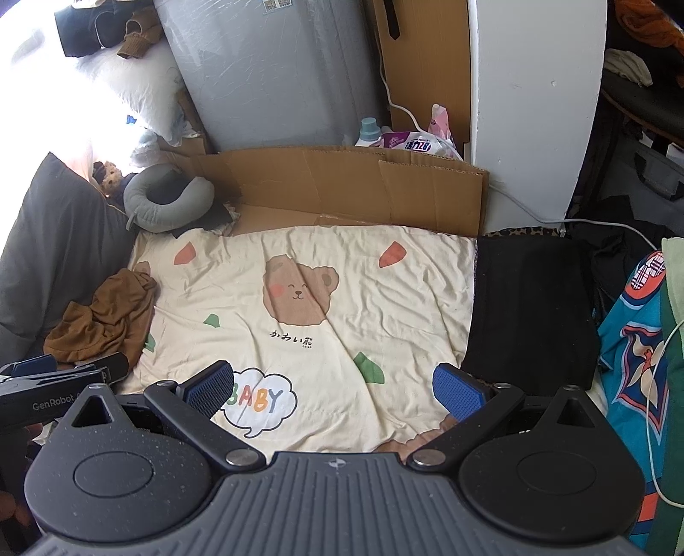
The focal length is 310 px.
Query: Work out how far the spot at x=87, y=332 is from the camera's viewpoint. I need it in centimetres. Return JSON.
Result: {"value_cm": 64.4}
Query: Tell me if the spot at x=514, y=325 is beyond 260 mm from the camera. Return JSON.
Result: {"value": true}
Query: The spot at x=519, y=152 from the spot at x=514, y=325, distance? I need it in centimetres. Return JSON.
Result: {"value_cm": 32.5}
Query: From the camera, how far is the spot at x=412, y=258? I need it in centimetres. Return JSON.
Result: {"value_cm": 69.4}
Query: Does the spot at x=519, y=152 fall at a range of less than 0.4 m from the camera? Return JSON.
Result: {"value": false}
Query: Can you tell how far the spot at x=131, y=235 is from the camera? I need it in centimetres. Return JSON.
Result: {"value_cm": 81.1}
